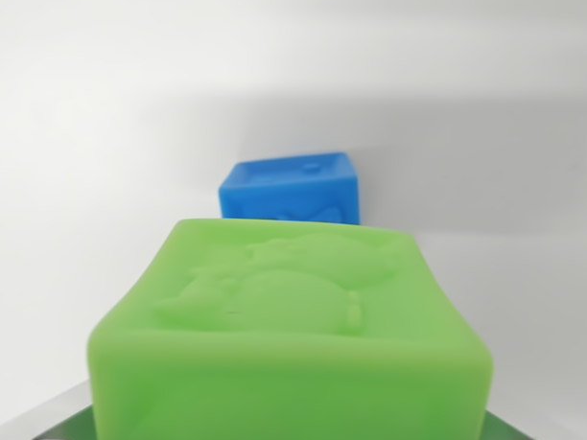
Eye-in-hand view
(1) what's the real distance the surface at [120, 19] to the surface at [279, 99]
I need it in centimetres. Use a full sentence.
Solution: The vector from the surface at [120, 19] to the surface at [279, 99] has a length of 8 centimeters.
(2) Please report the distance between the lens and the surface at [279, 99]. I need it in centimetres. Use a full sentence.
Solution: Looking through the camera, the surface at [279, 99] is about 23 centimeters away.
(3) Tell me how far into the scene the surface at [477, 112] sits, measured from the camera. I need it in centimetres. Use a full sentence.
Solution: The surface at [477, 112] has a depth from the camera of 23 centimeters.
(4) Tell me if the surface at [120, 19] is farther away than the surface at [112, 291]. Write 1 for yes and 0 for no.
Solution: 0
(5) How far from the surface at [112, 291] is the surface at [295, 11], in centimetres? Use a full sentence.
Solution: As the crow flies, the surface at [295, 11] to the surface at [112, 291] is 17 centimeters.
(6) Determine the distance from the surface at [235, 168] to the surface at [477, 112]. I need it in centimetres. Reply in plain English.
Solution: Straight-line distance, the surface at [235, 168] to the surface at [477, 112]: 12 centimeters.
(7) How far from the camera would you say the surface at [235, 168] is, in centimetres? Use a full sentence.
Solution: From where the picture was taken, the surface at [235, 168] is about 22 centimeters away.
